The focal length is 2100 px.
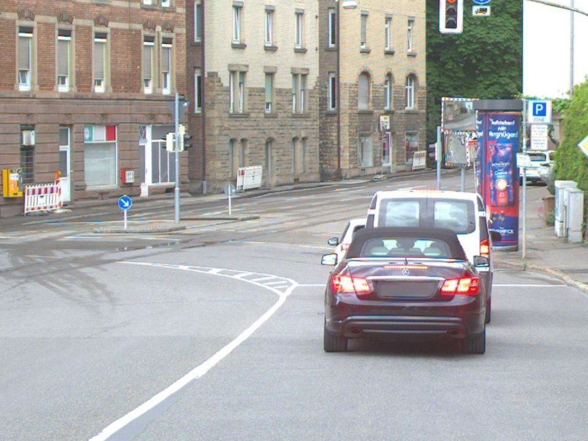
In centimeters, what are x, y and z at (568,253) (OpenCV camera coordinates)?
(713, 86, 5424)

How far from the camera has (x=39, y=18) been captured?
77.9 meters

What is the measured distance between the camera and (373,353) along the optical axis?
23.1 meters

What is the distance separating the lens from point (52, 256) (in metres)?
55.7

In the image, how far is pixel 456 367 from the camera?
845 inches

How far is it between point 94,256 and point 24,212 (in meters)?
22.2

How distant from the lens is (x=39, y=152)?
3073 inches

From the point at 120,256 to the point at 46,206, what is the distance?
75.7 ft

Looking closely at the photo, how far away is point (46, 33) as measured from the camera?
78570 mm

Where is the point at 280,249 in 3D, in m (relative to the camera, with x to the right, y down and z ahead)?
(-0.37, 0.80, 57.94)

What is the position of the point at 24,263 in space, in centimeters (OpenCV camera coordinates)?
(-683, 107, 5357)

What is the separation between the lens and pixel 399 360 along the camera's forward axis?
22229mm

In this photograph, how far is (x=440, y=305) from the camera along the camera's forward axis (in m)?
22.4

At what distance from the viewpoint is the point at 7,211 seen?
75.8 metres
